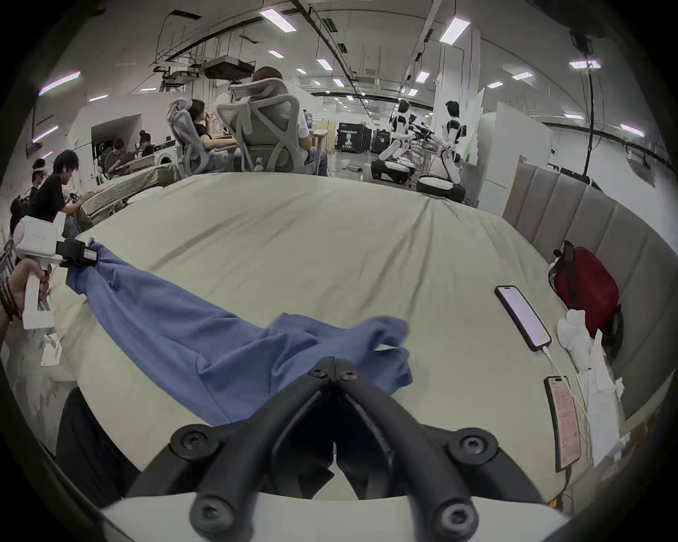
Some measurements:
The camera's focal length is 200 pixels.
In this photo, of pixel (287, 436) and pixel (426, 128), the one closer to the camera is pixel (287, 436).
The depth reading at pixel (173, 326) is 18.9 cm.
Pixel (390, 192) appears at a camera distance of 80.9 cm.
